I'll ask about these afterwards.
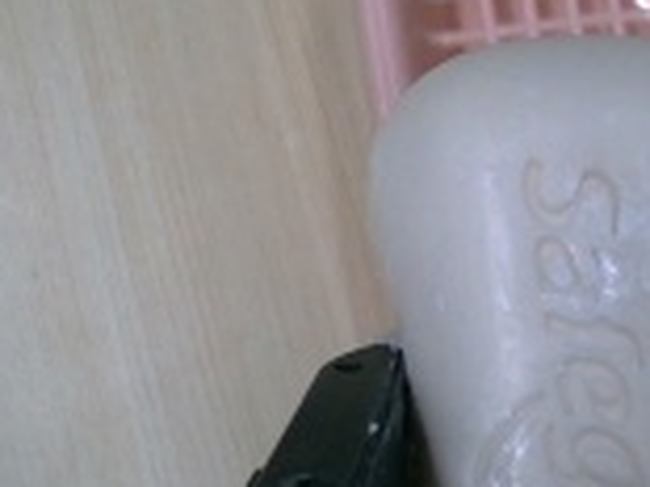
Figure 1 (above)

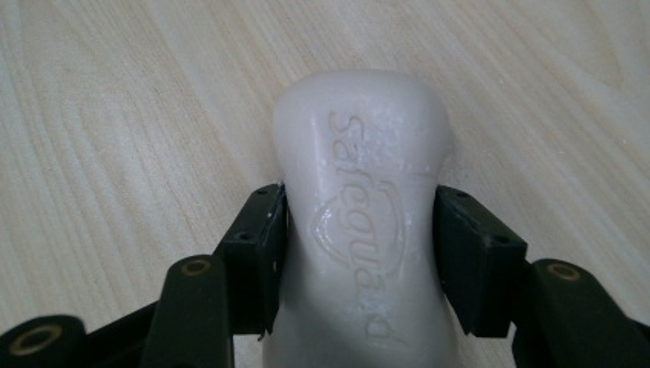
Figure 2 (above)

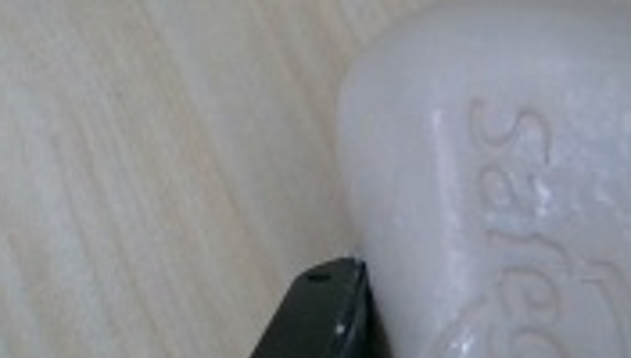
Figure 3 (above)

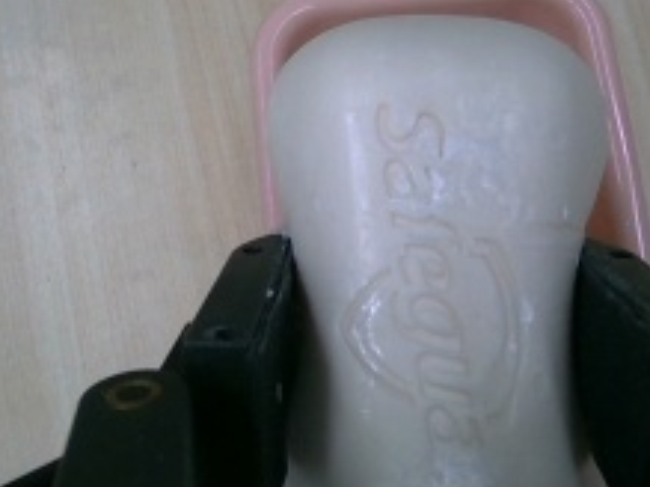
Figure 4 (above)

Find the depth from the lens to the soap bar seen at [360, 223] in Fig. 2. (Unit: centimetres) Approx. 7.2 cm
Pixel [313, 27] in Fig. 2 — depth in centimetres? Approx. 12.3 cm
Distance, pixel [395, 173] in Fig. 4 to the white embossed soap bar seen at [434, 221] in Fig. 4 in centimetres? Approx. 0.7 cm
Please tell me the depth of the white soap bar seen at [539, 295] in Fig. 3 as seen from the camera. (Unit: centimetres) Approx. 6.7 cm
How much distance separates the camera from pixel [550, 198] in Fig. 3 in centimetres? Approx. 6.8 cm
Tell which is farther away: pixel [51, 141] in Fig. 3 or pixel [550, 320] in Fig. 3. Pixel [51, 141] in Fig. 3
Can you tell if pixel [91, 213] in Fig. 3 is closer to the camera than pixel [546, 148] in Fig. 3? No
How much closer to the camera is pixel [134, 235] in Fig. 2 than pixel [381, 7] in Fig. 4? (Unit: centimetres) 3.4 cm
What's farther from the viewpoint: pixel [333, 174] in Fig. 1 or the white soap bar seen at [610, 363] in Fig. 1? Pixel [333, 174] in Fig. 1
